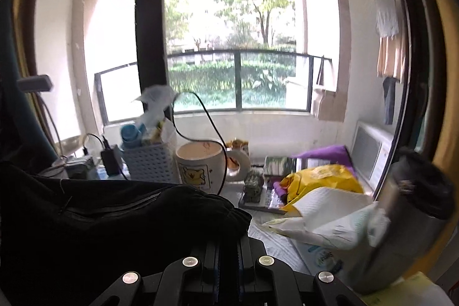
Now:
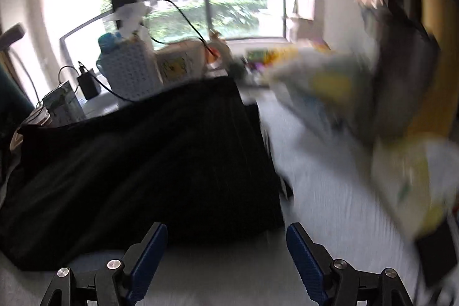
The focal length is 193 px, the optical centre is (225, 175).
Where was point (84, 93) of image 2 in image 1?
[106, 168]
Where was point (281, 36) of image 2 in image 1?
[305, 109]
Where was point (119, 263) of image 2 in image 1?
on the gripper
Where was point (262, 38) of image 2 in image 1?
[287, 111]
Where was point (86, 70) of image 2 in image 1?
[109, 147]
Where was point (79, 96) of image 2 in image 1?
[100, 170]
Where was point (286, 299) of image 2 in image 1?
out of view
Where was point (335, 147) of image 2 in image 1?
hidden
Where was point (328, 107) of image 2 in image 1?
[330, 253]
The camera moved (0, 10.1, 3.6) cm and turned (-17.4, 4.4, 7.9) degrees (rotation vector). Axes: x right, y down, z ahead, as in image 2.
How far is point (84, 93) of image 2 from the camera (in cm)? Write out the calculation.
Match in image 1: (106, 168)
Lens distortion: too large to triangulate
Depth ~ 32.9 cm
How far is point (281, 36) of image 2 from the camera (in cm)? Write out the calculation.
Match in image 1: (305, 109)
Lens distortion: too large to triangulate
Depth ~ 165.8 cm
